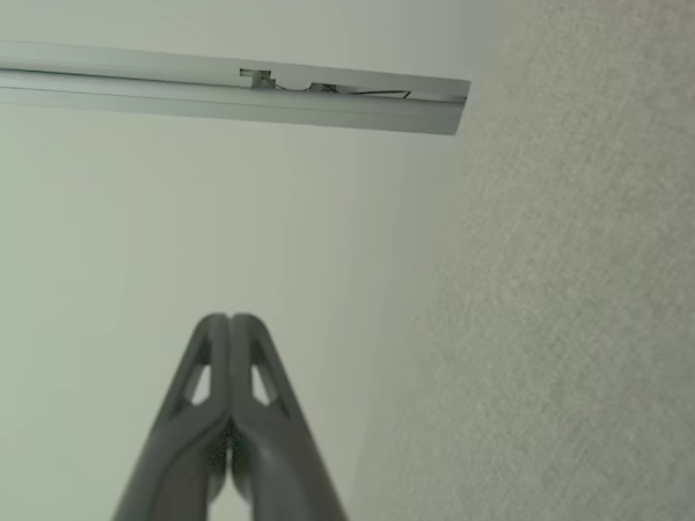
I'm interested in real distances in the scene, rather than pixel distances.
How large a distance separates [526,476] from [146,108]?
567mm

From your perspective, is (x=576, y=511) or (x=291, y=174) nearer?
(x=576, y=511)

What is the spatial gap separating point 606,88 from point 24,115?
619 mm

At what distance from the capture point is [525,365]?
0.27m

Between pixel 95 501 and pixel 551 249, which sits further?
pixel 95 501

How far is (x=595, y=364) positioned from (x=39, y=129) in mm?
643

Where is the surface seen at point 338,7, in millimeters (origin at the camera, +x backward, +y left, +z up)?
(-627, 12, 267)

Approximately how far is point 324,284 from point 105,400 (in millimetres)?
416

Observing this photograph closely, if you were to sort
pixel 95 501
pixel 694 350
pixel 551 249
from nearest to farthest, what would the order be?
pixel 694 350
pixel 551 249
pixel 95 501

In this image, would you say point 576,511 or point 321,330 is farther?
point 321,330

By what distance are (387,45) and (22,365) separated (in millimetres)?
695

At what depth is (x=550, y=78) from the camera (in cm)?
28.2

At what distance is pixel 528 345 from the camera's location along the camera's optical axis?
0.877 feet

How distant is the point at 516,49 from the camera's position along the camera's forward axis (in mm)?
324

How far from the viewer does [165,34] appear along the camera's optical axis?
0.61 metres

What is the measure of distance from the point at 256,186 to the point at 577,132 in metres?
0.51

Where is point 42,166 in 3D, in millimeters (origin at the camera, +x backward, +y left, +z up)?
(-657, 375, 120)

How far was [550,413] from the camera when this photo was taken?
24.4cm

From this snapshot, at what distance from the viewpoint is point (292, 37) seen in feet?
2.08

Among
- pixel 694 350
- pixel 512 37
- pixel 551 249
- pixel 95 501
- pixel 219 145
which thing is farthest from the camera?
pixel 95 501

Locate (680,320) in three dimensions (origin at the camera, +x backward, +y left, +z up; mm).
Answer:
(-190, -98, -18)

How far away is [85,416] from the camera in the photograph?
88.9cm

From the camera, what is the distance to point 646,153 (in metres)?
0.21
